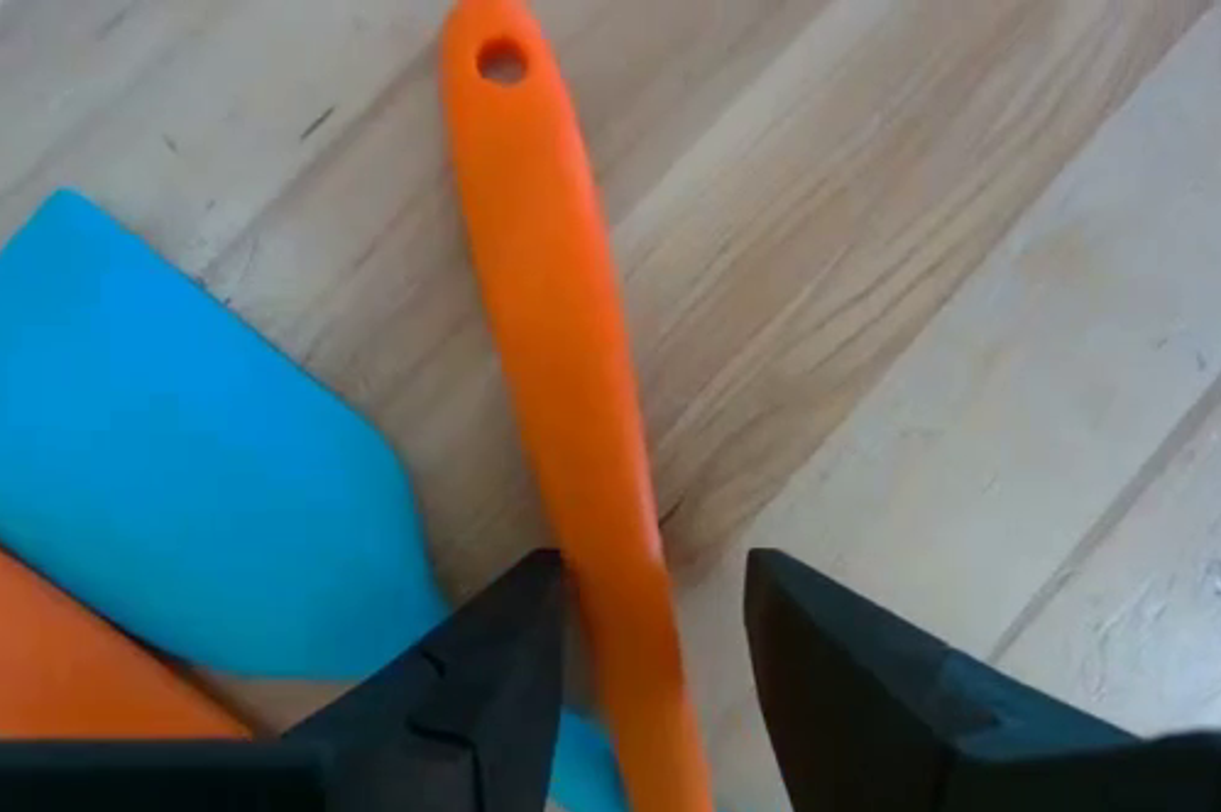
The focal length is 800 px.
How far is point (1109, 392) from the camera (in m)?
0.11
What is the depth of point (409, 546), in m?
0.09
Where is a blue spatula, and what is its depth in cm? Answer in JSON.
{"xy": [165, 453], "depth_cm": 8.8}
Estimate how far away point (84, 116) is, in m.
0.09
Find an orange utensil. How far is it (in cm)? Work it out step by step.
Location: (578, 419)
Edge pixels: (523, 456), (642, 427)
Apparent size = √((642 − 523)² + (456 − 427)²) = 122 px
Physical size ≈ 1.4 cm
Distance = focal length × physical size / apparent size = 800 × 1.4 / 122 = 9.2 cm
